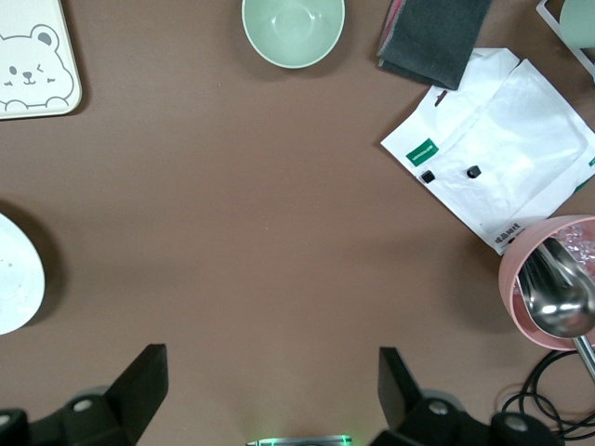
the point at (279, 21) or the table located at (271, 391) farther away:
The table located at (271, 391)
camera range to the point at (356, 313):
58.9 centimeters
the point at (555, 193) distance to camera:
52.7 centimeters
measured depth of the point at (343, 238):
55.1 centimeters
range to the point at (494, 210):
53.5 centimeters
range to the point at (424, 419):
9.9 centimeters
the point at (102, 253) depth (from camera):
55.3 centimeters
